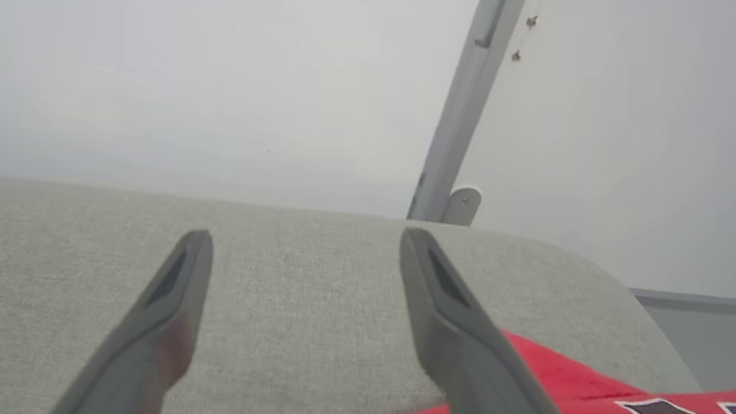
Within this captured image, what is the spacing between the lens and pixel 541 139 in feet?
1.945

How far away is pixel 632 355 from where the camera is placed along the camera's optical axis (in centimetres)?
35.3

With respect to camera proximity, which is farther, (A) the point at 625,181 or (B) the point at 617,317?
(A) the point at 625,181

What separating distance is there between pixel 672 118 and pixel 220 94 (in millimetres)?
546

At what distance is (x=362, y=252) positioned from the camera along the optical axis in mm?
365

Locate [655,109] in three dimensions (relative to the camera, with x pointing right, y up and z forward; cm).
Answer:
(34.3, 11.9, 59.9)

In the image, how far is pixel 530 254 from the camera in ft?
1.401

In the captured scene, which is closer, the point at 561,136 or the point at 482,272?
the point at 482,272

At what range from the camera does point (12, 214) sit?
306mm

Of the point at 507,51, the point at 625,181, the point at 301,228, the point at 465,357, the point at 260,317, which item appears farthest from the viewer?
the point at 625,181

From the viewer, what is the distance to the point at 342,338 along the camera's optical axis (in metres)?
0.294

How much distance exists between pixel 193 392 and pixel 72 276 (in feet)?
0.379

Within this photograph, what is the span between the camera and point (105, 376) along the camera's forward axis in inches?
2.64

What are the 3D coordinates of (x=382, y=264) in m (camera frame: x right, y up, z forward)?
(0.010, -0.043, 0.360)

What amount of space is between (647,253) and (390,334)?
603 millimetres

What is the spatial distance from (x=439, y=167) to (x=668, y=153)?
0.992 feet

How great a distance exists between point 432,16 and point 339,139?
0.163 m

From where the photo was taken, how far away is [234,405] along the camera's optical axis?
0.796 ft

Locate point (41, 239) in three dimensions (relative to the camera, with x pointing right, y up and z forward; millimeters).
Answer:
(-227, -24, 293)

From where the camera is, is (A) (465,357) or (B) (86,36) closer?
(A) (465,357)

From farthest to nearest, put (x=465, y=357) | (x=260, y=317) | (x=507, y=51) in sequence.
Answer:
1. (x=507, y=51)
2. (x=260, y=317)
3. (x=465, y=357)

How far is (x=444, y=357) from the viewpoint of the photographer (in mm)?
88

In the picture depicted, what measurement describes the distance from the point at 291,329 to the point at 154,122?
304mm
